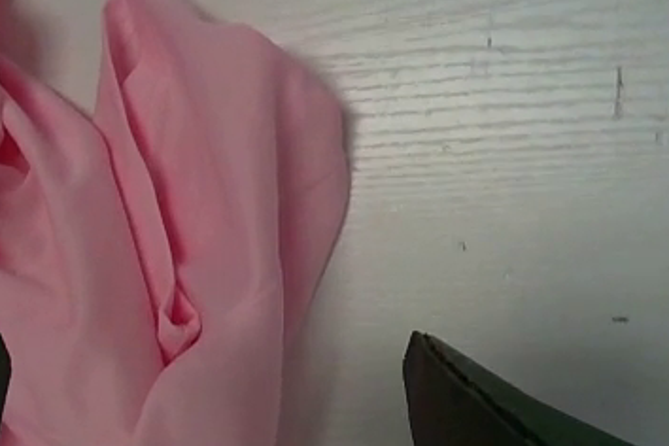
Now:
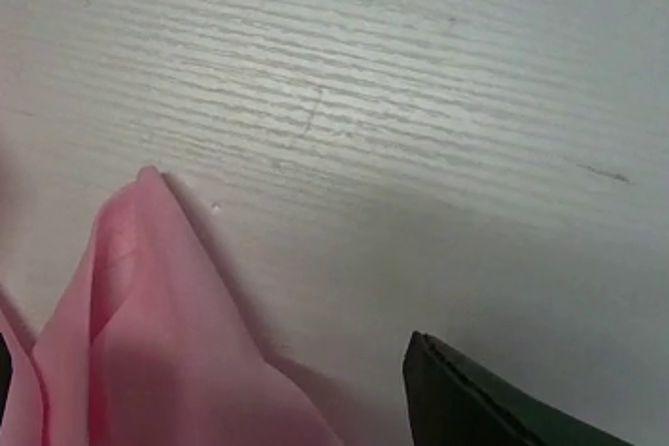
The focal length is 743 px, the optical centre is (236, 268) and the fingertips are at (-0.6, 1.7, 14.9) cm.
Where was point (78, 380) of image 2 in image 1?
[121, 121]
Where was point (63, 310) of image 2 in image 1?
[102, 86]
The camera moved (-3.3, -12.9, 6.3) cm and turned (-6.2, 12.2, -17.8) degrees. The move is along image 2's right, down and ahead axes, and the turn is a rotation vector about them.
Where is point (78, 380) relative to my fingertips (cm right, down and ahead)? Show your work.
In image 1: (121, 121)
Lens distortion: small
Corrected for the turn = (121, 121) rotated by (6.2, -12.2, 17.8) degrees = (16, -30)
Shift in y = -30 - 380 = -410 px
Pixels from centre = -30 - 268 = -298 px
Depth = (focal length * move down - pixels from centre * move ahead) / shift = (743 * (-12.9) - (-298) * 6.3) / (-410) = (-9584.7 - (-1877.4)) / (-410) = -7707.3 / (-410) = 18.8 cm
Right of the camera = (x - centre x) * depth / focal length = (78 - 236) * 18.8 / 743 = -4.0 cm
Down from the camera = (y - centre y) * depth / focal length = (380 - 268) * 18.8 / 743 = 2.8 cm
From the fingertips = (right, down, depth) - fingertips = (-4.0, 2.8, 18.8) - (-0.6, 1.7, 14.9) = (-3.4, 1.1, 3.9) cm
If I closed now, would that point be between the fingertips? no
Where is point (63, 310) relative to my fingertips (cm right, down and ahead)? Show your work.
In image 1: (102, 86)
Lens distortion: small
Corrected for the turn = (102, 86) rotated by (6.2, -12.2, 17.8) degrees = (7, -76)
Shift in y = -76 - 310 = -386 px
Pixels from centre = -76 - 268 = -344 px
Depth = (focal length * move down - pixels from centre * move ahead) / shift = (743 * (-12.9) - (-344) * 6.3) / (-386) = (-9584.7 - (-2167.2)) / (-386) = -7417.5 / (-386) = 19.2 cm
Right of the camera = (x - centre x) * depth / focal length = (63 - 236) * 19.2 / 743 = -4.5 cm
Down from the camera = (y - centre y) * depth / focal length = (310 - 268) * 19.2 / 743 = 1.1 cm
From the fingertips = (right, down, depth) - fingertips = (-4.5, 1.1, 19.2) - (-0.6, 1.7, 14.9) = (-3.9, -0.6, 4.3) cm
If I closed now, would that point be between the fingertips? no
